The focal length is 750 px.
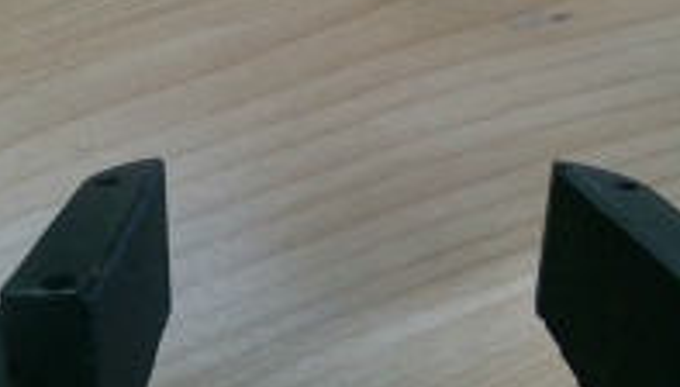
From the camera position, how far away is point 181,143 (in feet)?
0.482

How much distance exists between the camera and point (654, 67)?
0.601ft

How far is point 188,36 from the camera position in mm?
161

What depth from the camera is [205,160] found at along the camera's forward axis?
146 millimetres

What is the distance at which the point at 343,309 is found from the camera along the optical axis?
13.6 centimetres

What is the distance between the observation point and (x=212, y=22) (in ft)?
0.538

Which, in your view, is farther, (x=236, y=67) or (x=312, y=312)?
(x=236, y=67)

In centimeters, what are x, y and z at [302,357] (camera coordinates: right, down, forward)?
(-0.7, 2.8, 13.0)

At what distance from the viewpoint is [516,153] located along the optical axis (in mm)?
162

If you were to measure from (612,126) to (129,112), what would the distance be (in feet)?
0.346

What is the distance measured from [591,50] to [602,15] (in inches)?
0.51

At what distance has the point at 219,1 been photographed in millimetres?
168

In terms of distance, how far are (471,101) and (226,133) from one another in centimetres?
5.5

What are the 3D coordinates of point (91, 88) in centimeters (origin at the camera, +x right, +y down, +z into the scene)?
(-5.1, -2.1, 14.9)

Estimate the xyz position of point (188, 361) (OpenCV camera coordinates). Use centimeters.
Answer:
(-2.6, 2.8, 12.6)

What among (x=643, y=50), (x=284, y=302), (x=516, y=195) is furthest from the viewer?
(x=643, y=50)

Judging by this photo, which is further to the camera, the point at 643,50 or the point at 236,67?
the point at 643,50

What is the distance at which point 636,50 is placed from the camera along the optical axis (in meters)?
0.185

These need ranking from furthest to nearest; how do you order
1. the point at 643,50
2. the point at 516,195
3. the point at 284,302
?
the point at 643,50, the point at 516,195, the point at 284,302

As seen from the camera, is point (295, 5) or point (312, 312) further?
point (295, 5)

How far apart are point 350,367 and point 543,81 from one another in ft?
0.274

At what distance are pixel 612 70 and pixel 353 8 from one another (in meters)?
0.063

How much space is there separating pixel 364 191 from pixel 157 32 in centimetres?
5.7
